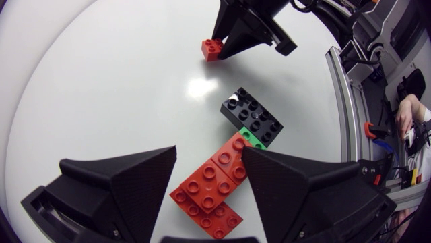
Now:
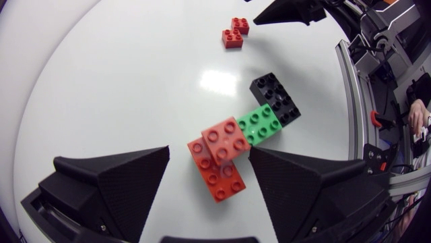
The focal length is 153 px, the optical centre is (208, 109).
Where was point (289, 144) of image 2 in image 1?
hidden
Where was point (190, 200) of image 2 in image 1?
[171, 229]
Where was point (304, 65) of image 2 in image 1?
[292, 77]
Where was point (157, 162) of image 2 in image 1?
on the gripper
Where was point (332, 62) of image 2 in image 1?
[322, 71]
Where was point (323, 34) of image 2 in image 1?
[312, 41]
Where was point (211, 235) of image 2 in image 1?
out of view
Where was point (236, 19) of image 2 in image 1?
hidden
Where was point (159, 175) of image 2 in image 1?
on the gripper
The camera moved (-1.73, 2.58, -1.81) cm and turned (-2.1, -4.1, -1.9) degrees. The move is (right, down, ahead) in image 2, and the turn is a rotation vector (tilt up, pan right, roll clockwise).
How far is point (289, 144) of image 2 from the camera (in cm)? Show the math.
In image 1: hidden, so can't triangulate
Estimated depth ≈ 19.5 cm
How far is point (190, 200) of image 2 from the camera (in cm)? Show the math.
In image 1: (171, 229)
Lens distortion: too large to triangulate
Estimated depth ≈ 16.9 cm
